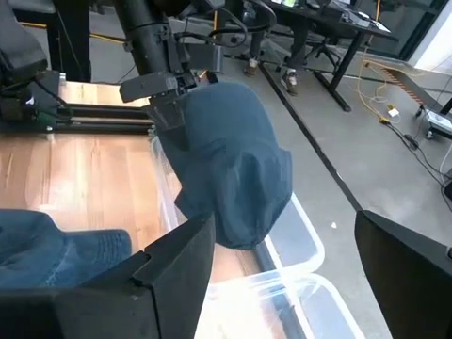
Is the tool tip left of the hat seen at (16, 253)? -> No
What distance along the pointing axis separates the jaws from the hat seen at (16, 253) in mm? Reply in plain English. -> 171 mm forward.
